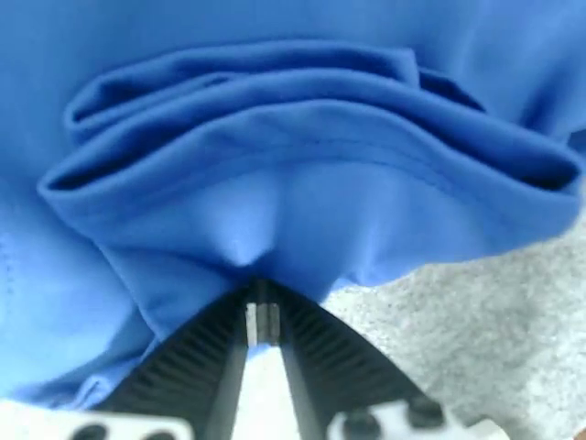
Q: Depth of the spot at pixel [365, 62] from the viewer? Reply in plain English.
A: Roughly 0.101 metres from the viewpoint.
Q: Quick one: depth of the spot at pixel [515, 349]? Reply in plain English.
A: Maybe 0.185 metres.
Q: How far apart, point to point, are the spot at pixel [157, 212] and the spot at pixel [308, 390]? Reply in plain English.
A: About 0.059 metres, straight-line.
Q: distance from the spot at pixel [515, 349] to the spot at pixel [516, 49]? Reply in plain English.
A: That's roughly 0.134 metres.
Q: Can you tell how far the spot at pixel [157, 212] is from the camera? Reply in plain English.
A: 0.110 metres.
